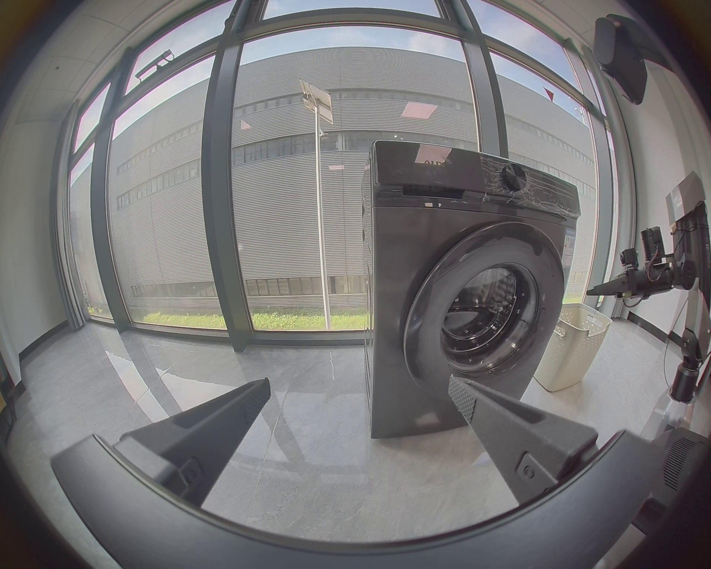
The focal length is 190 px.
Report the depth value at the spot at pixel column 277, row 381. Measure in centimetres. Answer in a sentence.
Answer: From where the picture was taken, the spot at pixel column 277, row 381 is about 82 cm away.
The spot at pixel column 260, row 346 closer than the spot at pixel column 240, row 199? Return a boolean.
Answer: false
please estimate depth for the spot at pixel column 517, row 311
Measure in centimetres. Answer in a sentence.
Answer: The image puts the spot at pixel column 517, row 311 at a depth of 45 cm.
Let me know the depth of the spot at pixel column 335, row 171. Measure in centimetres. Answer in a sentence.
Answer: The distance between the camera and the spot at pixel column 335, row 171 comes out to 87 cm.
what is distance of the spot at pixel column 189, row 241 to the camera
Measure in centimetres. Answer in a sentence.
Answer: The distance between the lens and the spot at pixel column 189, row 241 is 94 cm.
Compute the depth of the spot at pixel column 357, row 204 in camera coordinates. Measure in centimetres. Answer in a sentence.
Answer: The camera sees the spot at pixel column 357, row 204 at a depth of 92 cm.
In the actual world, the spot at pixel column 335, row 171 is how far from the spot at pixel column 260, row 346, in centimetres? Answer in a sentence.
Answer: The vector from the spot at pixel column 335, row 171 to the spot at pixel column 260, row 346 has a length of 108 cm.
